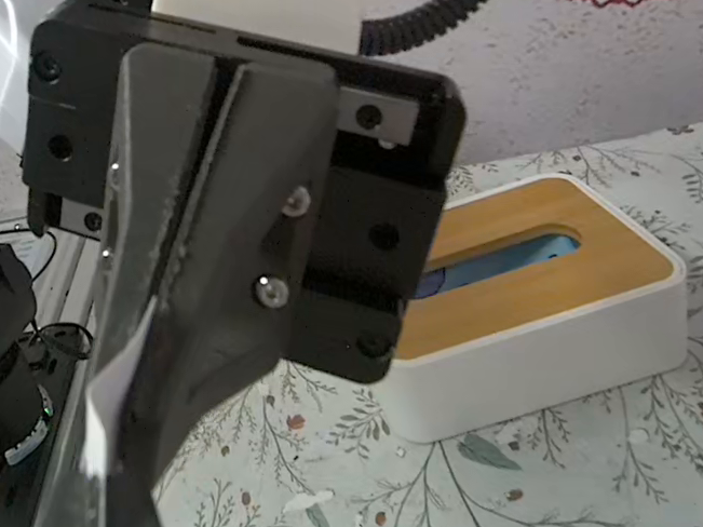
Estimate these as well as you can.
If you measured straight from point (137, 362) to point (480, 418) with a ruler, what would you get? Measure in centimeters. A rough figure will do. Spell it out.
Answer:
forty-one centimetres
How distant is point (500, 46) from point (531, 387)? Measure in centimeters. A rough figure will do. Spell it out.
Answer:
thirty-five centimetres
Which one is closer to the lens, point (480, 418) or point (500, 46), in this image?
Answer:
point (480, 418)
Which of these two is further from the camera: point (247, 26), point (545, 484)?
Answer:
point (545, 484)
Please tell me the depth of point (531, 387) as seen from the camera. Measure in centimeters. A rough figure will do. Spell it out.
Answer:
fifty centimetres
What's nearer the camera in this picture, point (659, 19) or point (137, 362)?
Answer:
point (137, 362)
